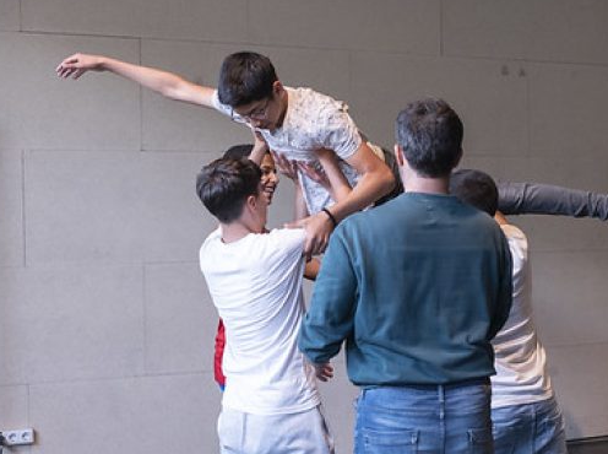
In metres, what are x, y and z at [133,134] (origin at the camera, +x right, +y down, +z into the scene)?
(-0.81, -0.44, 5.05)

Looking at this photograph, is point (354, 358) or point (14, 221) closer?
point (354, 358)

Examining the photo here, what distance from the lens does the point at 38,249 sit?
4.90m

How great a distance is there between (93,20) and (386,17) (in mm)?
1515

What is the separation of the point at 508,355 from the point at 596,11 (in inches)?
145

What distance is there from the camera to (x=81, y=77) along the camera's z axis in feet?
16.4

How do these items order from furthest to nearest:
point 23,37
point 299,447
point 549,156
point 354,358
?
1. point 549,156
2. point 23,37
3. point 299,447
4. point 354,358

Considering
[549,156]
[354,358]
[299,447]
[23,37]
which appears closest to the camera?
[354,358]

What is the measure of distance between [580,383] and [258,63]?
3.76m

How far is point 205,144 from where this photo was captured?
5170 mm

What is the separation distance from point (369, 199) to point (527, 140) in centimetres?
303

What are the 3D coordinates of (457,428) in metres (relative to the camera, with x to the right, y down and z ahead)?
(0.34, 0.44, 2.24)

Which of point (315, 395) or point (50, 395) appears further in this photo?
point (50, 395)

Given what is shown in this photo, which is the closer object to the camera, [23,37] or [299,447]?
[299,447]

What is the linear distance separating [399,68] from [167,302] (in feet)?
5.66

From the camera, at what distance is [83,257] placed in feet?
16.3

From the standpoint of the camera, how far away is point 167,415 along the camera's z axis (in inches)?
199

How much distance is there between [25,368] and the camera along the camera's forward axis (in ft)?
16.0

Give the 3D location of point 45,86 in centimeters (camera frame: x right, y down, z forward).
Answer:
(-119, -65, 491)

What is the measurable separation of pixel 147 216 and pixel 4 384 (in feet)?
3.30

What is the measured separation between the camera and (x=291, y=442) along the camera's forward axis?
2732 millimetres

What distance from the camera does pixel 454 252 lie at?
225cm

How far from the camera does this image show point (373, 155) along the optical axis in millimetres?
3060
